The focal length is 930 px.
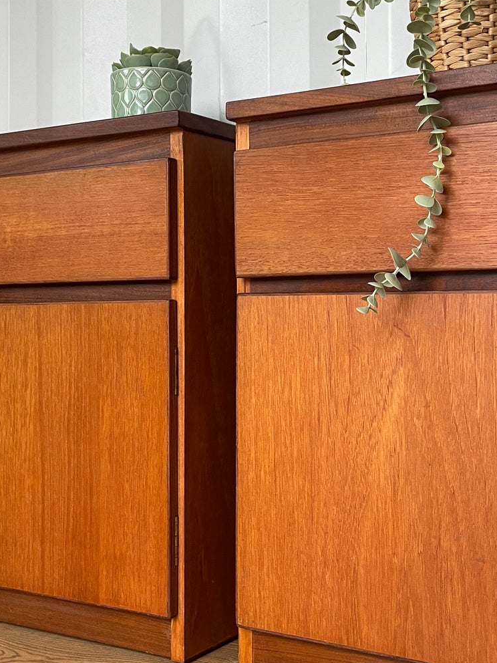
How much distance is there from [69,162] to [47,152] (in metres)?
0.05

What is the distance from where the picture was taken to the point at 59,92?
80.0 inches

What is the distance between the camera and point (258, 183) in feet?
3.76

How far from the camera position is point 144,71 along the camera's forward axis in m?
1.47

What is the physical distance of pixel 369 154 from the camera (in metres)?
1.04

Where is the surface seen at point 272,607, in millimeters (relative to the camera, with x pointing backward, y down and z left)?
(-1160, 336, -31)

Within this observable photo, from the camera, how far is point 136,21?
1.90m

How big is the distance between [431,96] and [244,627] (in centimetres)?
69

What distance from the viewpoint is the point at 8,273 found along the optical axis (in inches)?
56.2

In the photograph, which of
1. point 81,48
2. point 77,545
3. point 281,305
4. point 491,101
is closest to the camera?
point 491,101

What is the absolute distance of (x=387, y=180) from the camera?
1031 millimetres

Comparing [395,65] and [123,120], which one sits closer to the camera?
[123,120]

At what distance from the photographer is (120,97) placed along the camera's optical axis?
148 centimetres

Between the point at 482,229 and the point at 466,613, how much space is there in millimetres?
414

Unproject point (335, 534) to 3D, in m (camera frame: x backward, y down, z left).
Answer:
(-1.10, 0.24, -0.10)

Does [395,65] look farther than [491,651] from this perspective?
Yes

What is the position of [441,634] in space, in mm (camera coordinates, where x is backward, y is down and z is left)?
(-1022, 331, -212)

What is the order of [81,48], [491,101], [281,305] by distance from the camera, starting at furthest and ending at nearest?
1. [81,48]
2. [281,305]
3. [491,101]

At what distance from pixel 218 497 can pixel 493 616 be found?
1.52 ft

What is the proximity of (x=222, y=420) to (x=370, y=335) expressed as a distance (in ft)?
1.14

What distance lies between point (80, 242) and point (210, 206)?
19 centimetres

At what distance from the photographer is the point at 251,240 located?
3.80 ft

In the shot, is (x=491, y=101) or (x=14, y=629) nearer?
(x=491, y=101)
